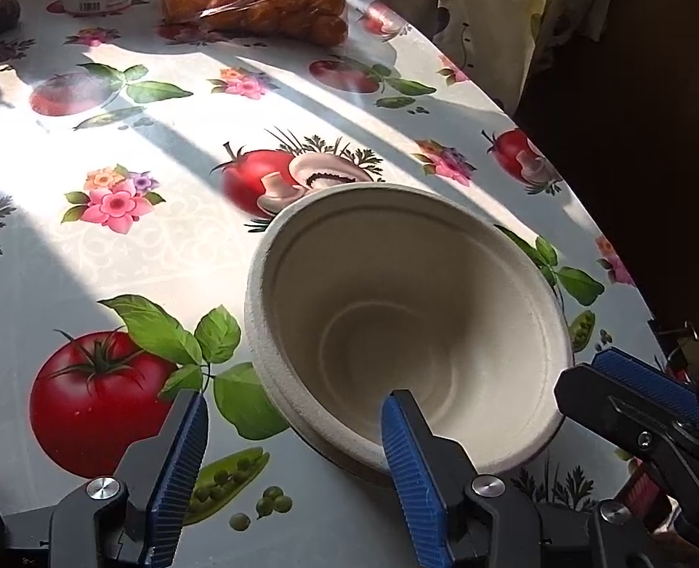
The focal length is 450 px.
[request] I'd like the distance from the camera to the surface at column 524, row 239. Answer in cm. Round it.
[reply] roughly 32 cm
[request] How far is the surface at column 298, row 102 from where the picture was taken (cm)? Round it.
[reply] roughly 34 cm
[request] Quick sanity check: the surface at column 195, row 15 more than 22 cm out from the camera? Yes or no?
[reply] yes
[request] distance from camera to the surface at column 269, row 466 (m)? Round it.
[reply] roughly 0.17 m
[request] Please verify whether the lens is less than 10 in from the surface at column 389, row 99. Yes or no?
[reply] no
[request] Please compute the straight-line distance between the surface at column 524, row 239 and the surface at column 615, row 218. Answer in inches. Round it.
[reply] roughly 31 in
